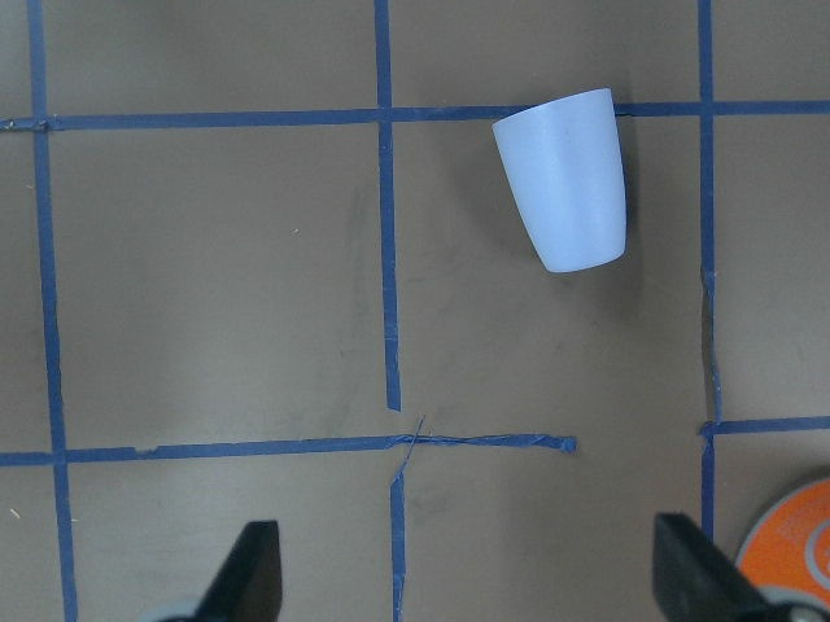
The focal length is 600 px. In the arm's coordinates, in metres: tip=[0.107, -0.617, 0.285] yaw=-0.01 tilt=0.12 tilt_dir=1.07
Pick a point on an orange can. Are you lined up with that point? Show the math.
Orange can: at (794, 550)
Spot straight below the gripper: (416, 391)
Offset right in the picture ≈ 0.258 m
Offset up in the picture ≈ -0.111 m
Picture right, in the arm's axes = (cos(yaw), sin(yaw)) = (cos(-0.01), sin(-0.01)) = (1.000, -0.010)
Picture up, in the arm's axes = (-sin(yaw), cos(yaw)) = (0.010, 1.000)
Move = offset right × picture right + offset up × picture up = 0.258 × (1.000, -0.010) + (-0.111) × (0.010, 1.000) = (0.257, -0.114) m
Goal = tip + move = (0.107, -0.617) + (0.257, -0.114) = (0.364, -0.731) m
Length of the move = √(0.257² + (-0.114)²) = 0.281 m
Lined up (within 0.02 m)? 0.281 ≥ 0.02, so no
